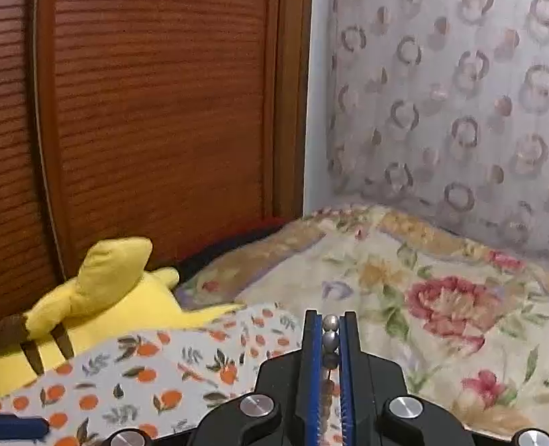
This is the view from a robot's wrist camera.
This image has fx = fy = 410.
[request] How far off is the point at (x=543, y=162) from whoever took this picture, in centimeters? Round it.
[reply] 157 cm.
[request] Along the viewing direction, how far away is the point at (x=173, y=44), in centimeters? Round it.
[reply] 91 cm.
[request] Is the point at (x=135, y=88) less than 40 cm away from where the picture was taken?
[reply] Nope.
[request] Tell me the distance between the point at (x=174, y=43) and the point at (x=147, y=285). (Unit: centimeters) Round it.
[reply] 58 cm.
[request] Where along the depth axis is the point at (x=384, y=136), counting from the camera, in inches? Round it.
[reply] 81 in.
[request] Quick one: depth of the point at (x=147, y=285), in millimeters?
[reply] 681 mm.
